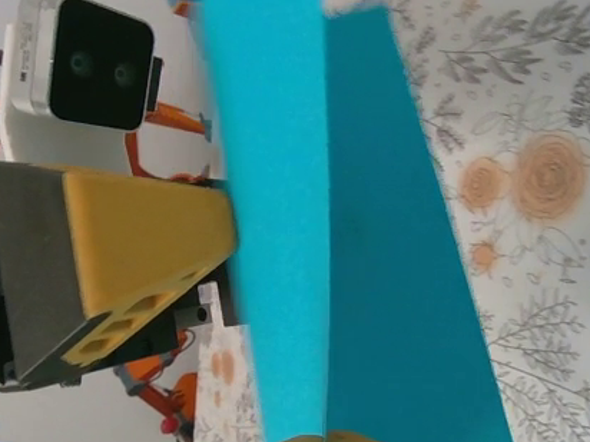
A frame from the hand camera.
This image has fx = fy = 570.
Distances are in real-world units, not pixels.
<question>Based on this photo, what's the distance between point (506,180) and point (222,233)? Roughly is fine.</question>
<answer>Best guess: 19cm.</answer>
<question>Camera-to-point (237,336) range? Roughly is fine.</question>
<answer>Depth: 60cm.</answer>
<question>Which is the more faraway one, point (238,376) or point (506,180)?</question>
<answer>Point (238,376) lies farther out.</answer>
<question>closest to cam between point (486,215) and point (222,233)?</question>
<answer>Point (222,233).</answer>
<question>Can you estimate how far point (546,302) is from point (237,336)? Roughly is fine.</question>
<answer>roughly 40cm</answer>
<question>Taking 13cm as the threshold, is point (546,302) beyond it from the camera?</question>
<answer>yes</answer>
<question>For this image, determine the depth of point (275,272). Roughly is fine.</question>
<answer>Point (275,272) sits about 12cm away.</answer>
